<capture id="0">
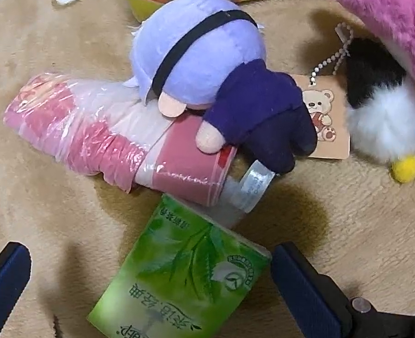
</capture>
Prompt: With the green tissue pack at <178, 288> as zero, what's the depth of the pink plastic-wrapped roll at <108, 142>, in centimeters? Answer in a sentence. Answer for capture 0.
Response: The distance from the camera to the pink plastic-wrapped roll at <108, 142> exceeds that to the green tissue pack at <178, 288> by 2.2cm.

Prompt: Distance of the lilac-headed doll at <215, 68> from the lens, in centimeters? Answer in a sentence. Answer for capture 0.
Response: The z-distance from the camera to the lilac-headed doll at <215, 68> is 11.8cm.

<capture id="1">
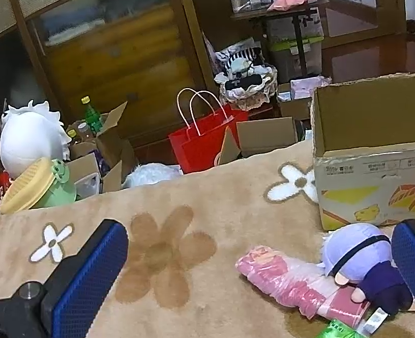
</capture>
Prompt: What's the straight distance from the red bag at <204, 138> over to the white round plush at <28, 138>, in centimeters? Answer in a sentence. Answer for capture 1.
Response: From the red bag at <204, 138> to the white round plush at <28, 138> it is 51.8cm.

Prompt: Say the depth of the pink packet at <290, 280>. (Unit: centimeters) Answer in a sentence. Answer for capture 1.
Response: The z-distance from the camera to the pink packet at <290, 280> is 27.6cm.

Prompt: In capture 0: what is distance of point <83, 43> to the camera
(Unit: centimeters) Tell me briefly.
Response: The range from the camera to point <83, 43> is 17.7cm.

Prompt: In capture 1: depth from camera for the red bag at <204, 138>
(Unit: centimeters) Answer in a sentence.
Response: Looking through the camera, the red bag at <204, 138> is about 89.2cm away.

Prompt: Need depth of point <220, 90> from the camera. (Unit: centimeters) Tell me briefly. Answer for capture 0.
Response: Measured from the camera, point <220, 90> is 12.2cm away.

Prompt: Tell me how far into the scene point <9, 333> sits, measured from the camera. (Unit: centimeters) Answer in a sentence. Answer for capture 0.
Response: Seen from the camera, point <9, 333> lies at a depth of 13.5cm.

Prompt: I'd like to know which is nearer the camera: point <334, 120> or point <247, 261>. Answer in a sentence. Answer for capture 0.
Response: Point <334, 120> and point <247, 261> differ in depth, and the closer of them is point <247, 261>.

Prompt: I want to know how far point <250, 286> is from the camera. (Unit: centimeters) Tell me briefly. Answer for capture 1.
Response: Looking through the camera, point <250, 286> is about 31.6cm away.

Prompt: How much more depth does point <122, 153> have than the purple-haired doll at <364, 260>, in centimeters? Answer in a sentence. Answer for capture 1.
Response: Relative to the purple-haired doll at <364, 260>, point <122, 153> is further back by 92.3cm.

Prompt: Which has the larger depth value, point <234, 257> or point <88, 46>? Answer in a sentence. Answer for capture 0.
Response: Between point <234, 257> and point <88, 46>, the one lying at greater depth is point <88, 46>.

